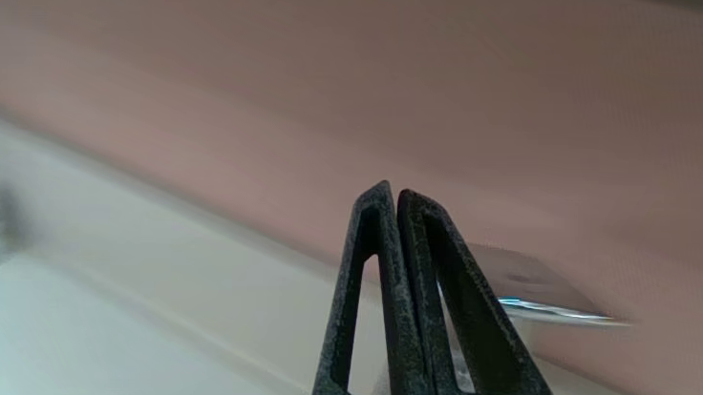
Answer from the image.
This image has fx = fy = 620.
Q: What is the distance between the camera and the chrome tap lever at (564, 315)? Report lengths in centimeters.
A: 25.8 cm.
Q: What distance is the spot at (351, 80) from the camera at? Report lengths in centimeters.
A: 27.1 cm.
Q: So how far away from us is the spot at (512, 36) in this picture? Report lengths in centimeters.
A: 23.1 cm.
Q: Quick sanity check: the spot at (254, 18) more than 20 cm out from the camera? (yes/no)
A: Yes.
